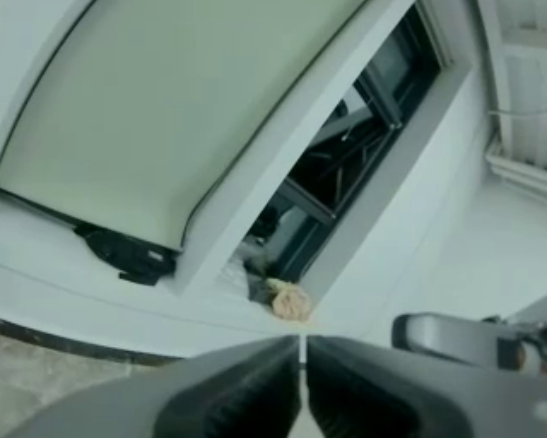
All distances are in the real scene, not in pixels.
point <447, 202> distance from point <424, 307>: 116 centimetres
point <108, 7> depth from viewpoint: 56 centimetres
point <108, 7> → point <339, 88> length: 84 centimetres
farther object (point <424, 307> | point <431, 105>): Point <424, 307>
